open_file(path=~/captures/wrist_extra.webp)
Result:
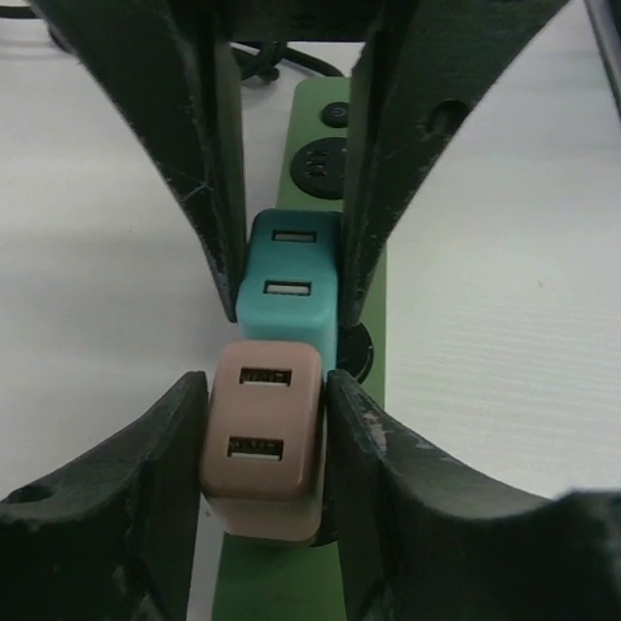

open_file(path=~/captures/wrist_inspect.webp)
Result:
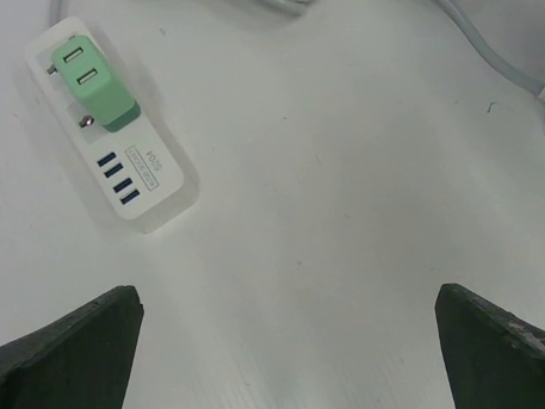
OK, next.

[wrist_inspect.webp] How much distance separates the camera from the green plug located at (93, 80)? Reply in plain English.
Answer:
The estimated depth of the green plug located at (93, 80) from the camera is 11.6 inches.
